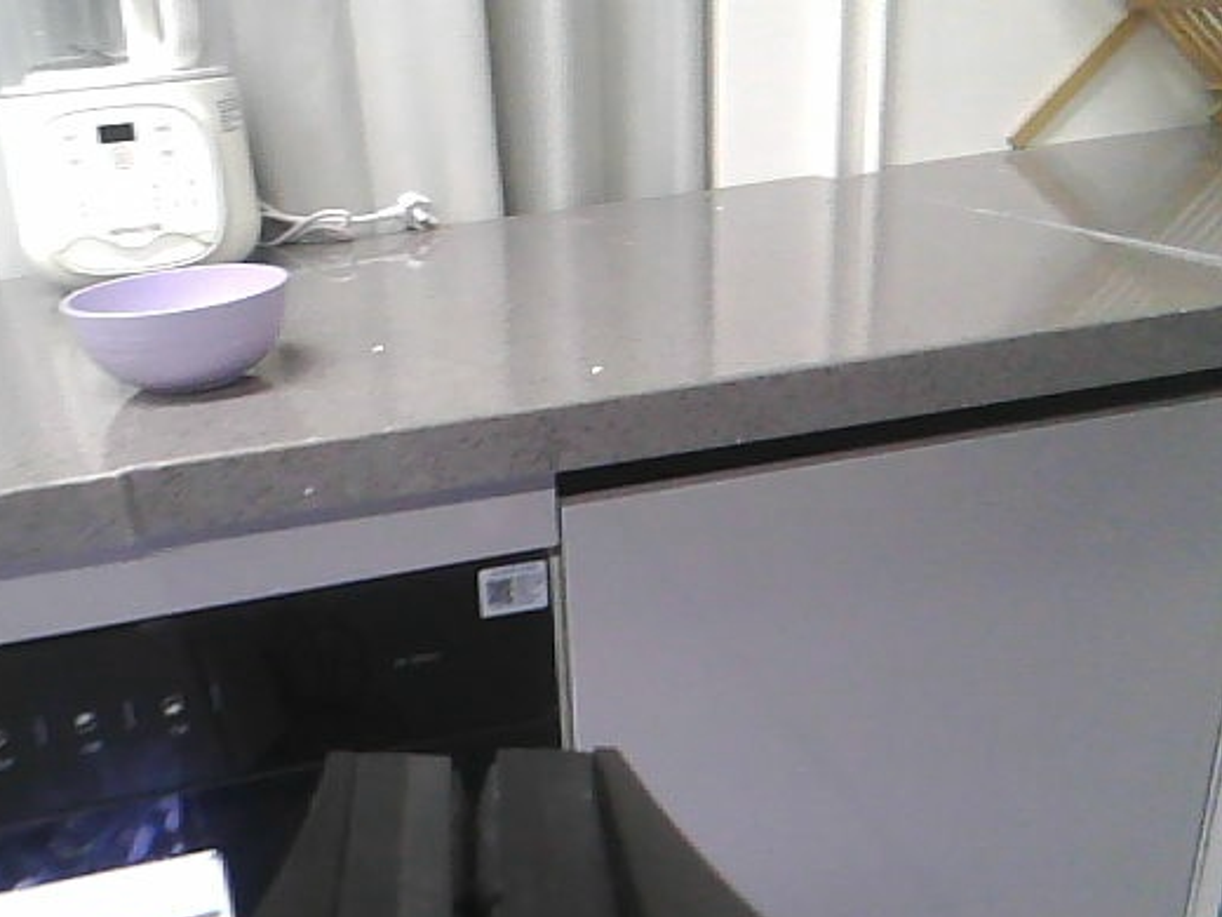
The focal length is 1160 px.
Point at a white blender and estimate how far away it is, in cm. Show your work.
Position in the image: (125, 139)
Opposite edges: (3, 147), (240, 109)
Size in the image = √((240 − 3)² + (147 − 109)²) = 240 px
Real size ≈ 19.6 cm
Distance = focal length × real size ÷ size in the image = 1160 × 19.6 ÷ 240 = 94.7 cm
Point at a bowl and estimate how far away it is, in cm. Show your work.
Position in the image: (186, 328)
Opposite edges: (79, 339), (280, 319)
Size in the image = √((280 − 79)² + (339 − 319)²) = 202 px
Real size ≈ 11.5 cm
Distance = focal length × real size ÷ size in the image = 1160 × 11.5 ÷ 202 = 66.0 cm
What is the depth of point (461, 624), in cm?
67.8
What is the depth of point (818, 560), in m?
0.705
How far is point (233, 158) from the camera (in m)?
1.007
